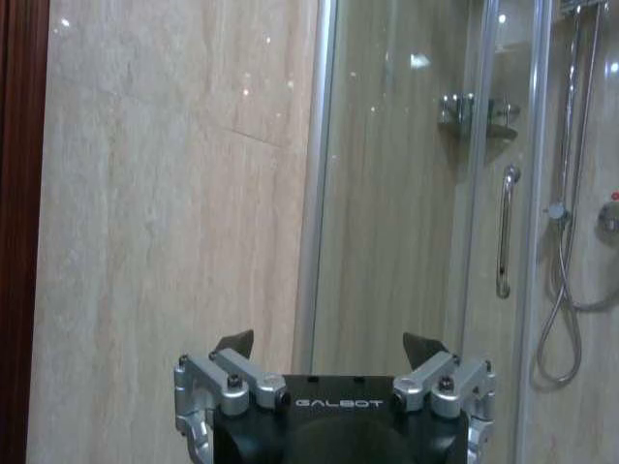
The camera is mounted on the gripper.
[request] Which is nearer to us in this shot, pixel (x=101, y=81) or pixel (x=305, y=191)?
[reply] Pixel (x=101, y=81).
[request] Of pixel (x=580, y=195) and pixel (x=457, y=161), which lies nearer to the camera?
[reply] Pixel (x=457, y=161).
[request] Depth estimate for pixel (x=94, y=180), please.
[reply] 488mm.
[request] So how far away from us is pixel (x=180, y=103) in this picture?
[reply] 566mm.
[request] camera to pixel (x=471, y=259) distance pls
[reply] 517mm.
